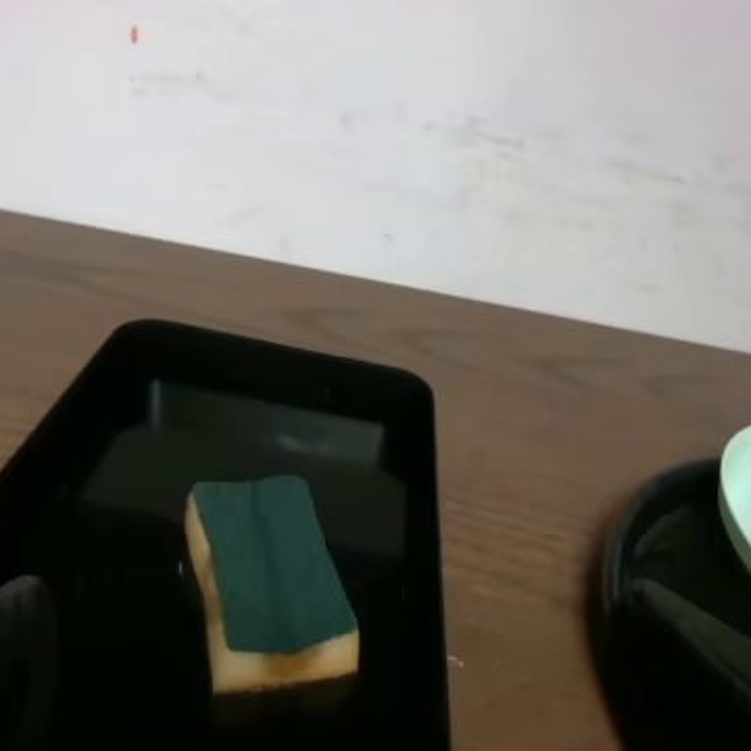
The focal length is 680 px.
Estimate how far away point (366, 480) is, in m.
0.38
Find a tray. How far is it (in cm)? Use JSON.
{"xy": [192, 405], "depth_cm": 39.9}
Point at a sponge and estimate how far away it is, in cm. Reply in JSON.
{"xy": [280, 622], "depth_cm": 25.7}
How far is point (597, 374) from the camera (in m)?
0.54
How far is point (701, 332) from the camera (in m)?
0.62
